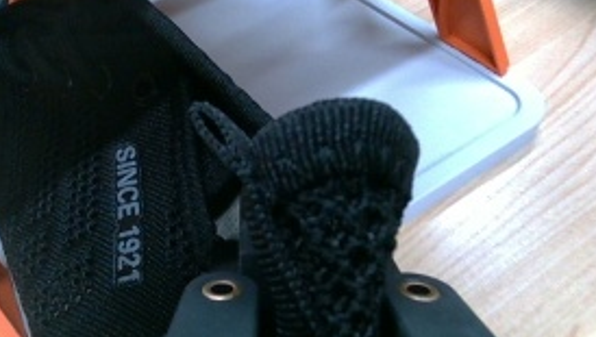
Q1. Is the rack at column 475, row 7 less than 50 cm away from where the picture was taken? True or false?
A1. true

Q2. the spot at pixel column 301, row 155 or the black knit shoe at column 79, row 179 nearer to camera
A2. the spot at pixel column 301, row 155

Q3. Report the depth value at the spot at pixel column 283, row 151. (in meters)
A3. 0.079 m

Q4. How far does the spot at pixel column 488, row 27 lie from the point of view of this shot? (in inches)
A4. 8.8 in

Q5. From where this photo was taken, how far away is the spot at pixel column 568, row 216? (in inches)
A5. 7.7 in

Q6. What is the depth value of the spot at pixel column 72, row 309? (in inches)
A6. 4.2 in

